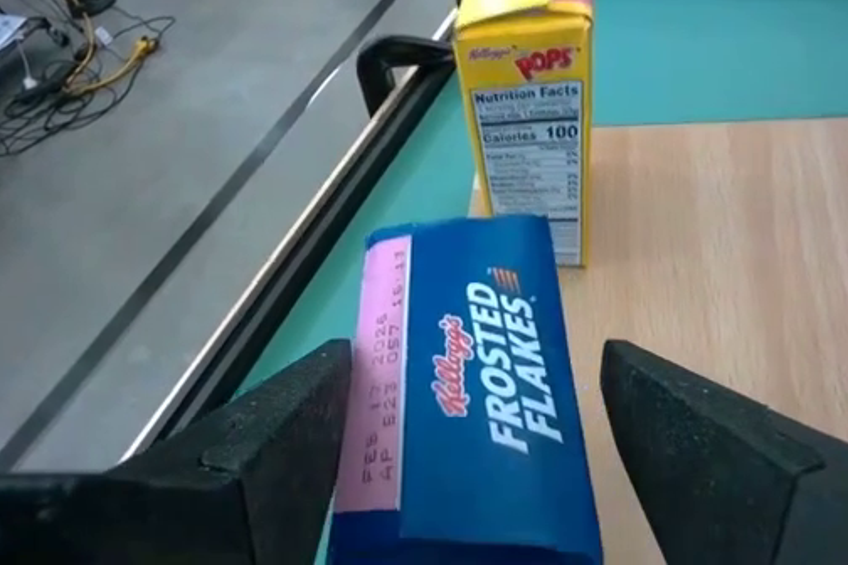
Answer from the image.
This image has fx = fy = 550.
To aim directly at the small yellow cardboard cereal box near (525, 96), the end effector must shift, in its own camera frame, up.
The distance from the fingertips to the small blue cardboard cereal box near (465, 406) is 2.1 centimetres.
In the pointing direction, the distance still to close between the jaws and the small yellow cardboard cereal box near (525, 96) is 9.3 centimetres.
